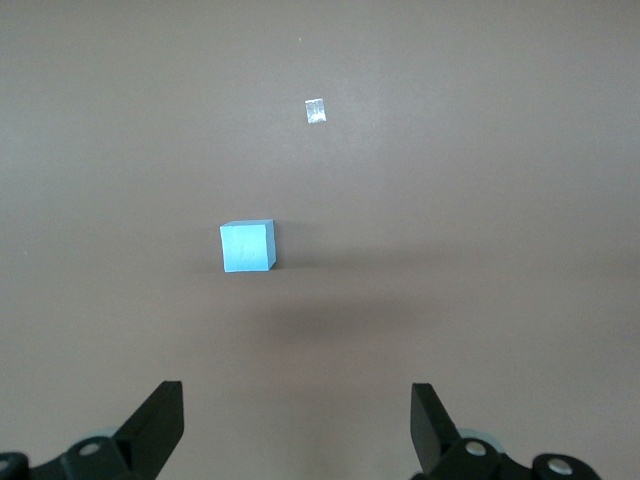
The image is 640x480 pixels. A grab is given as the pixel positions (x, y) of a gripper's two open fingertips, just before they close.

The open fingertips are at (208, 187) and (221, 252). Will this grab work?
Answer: No

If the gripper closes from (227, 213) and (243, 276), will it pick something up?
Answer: Yes

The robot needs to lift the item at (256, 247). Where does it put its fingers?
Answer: [[242, 272], [256, 214]]

